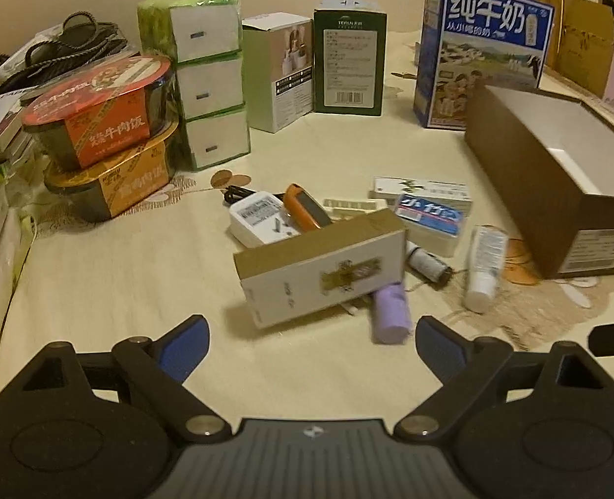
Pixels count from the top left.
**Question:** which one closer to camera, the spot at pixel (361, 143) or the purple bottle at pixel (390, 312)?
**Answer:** purple bottle at pixel (390, 312)

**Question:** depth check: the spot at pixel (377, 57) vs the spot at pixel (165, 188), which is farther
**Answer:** spot at pixel (377, 57)

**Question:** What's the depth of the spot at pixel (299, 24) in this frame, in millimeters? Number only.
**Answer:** 525

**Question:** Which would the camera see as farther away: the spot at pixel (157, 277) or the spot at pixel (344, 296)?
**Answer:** spot at pixel (157, 277)

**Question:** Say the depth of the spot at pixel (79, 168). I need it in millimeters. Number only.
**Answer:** 394

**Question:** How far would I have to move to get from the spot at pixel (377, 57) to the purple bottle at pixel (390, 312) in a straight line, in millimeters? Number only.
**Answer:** 480

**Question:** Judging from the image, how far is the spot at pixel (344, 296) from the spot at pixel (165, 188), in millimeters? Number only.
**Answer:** 322

